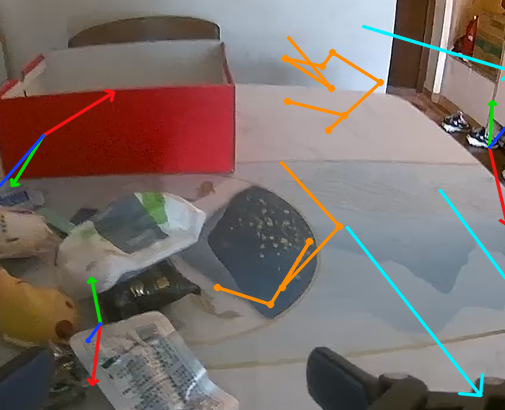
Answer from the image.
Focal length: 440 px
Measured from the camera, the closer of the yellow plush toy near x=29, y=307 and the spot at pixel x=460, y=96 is the yellow plush toy near x=29, y=307.
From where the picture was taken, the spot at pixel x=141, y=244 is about thirty-three centimetres away.
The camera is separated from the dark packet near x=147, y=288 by thirty-one centimetres.
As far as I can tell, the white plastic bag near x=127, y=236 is thirty-three centimetres from the camera.
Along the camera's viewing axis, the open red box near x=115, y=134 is forty-seven centimetres out.
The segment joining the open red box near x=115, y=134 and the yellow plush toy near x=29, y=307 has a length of twenty-five centimetres.
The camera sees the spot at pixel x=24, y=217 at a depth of thirty-five centimetres.
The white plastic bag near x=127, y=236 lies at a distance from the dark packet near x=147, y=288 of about five centimetres.
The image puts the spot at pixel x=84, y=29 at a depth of one hundred fourteen centimetres.
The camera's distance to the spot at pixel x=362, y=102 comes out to seventy-six centimetres.
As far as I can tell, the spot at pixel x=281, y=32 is one hundred thirty-seven centimetres from the camera.
